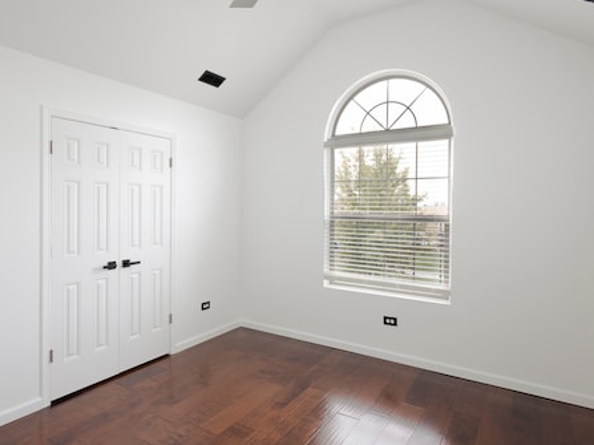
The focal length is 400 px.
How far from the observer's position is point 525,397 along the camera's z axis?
10.7ft

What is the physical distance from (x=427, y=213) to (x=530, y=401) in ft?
5.44

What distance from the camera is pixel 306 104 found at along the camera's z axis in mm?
4269

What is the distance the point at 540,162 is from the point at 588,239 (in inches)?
25.8

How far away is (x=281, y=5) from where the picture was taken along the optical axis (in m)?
3.42

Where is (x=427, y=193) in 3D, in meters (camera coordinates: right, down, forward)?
(1.20, -0.28, 3.80)

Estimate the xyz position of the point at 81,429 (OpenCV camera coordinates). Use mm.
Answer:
(-1416, 1358, 2542)

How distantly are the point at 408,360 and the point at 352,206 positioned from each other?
1.55 meters

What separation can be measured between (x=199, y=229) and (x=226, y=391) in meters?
1.71

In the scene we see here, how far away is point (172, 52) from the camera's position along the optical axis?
3.27m

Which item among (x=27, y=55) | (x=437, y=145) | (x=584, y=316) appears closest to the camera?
(x=27, y=55)

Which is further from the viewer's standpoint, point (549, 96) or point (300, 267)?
point (300, 267)

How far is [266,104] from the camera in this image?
4.51 m

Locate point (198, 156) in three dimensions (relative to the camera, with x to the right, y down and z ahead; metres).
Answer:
(-1.05, -0.71, 4.13)

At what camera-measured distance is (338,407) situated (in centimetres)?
299

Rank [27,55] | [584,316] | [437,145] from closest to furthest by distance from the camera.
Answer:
[27,55] < [584,316] < [437,145]

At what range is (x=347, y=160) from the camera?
4175mm

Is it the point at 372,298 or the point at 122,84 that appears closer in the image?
the point at 122,84

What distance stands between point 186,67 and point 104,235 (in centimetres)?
166

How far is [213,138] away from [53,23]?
197cm

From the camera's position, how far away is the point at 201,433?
2.57 meters

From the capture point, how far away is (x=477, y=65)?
11.3 ft

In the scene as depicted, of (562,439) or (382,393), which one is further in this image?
(382,393)
